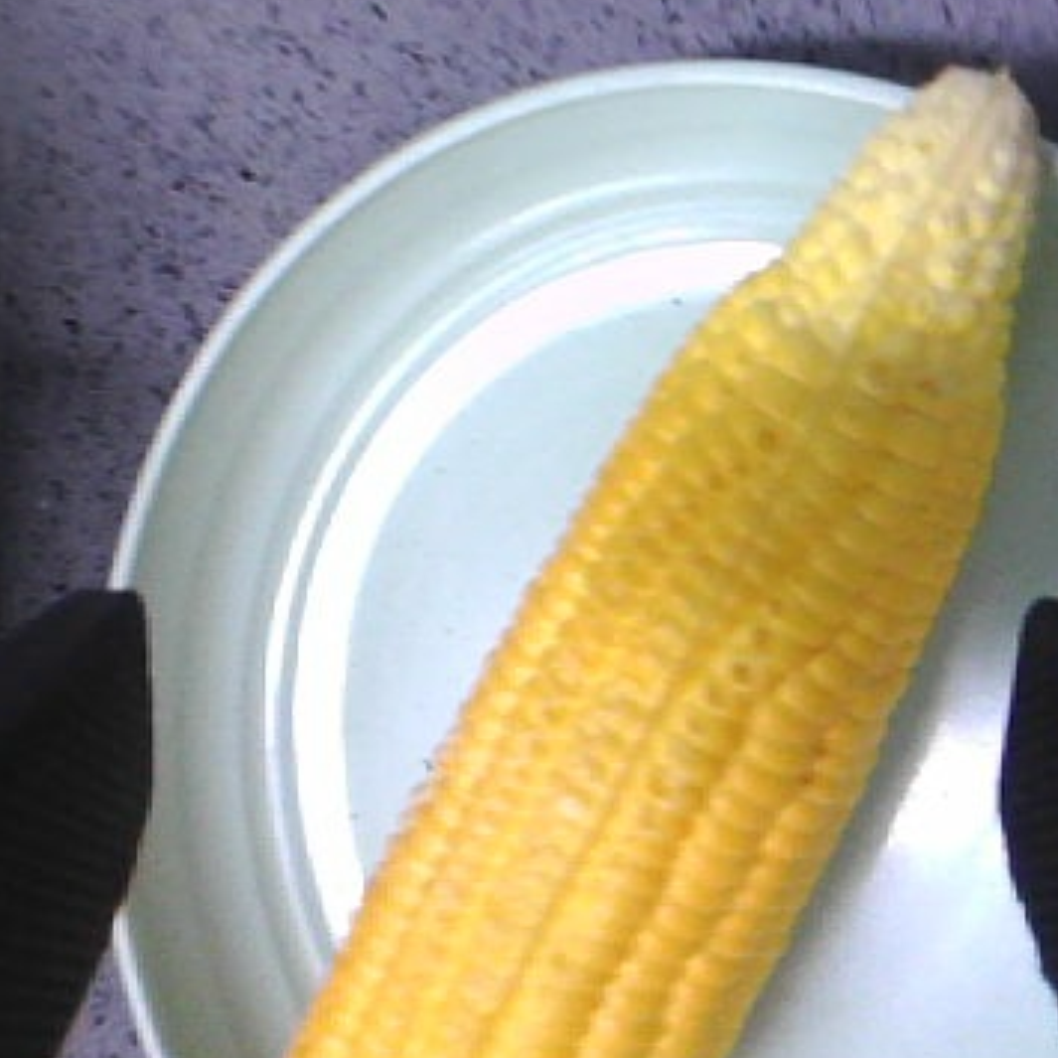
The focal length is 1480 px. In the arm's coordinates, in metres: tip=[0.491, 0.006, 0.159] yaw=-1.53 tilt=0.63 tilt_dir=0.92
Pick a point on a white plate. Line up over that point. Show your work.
White plate: pixel (388, 427)
Spot straight below the gripper: (798, 617)
Gap right in the image ≈ -0.081 m
Gap up in the image ≈ 0.016 m
Image right, in the arm's axes = (cos(yaw), sin(yaw)) = (cos(-1.53), sin(-1.53)) = (0.041, -0.999)
Image up, in the arm's axes = (-sin(yaw), cos(yaw)) = (0.999, 0.041)
Move = gap right * image right + gap up * image up = -0.081 * (0.041, -0.999) + 0.016 * (0.999, 0.041) = (0.013, 0.082) m
Target = tip + move = (0.491, 0.006) + (0.013, 0.082) = (0.504, 0.088) m
Length of the move = sqrt(0.013^2 + 0.082^2) = 0.083 m
Lined up already (within 0.02 m)? 0.083 >= 0.02, so no
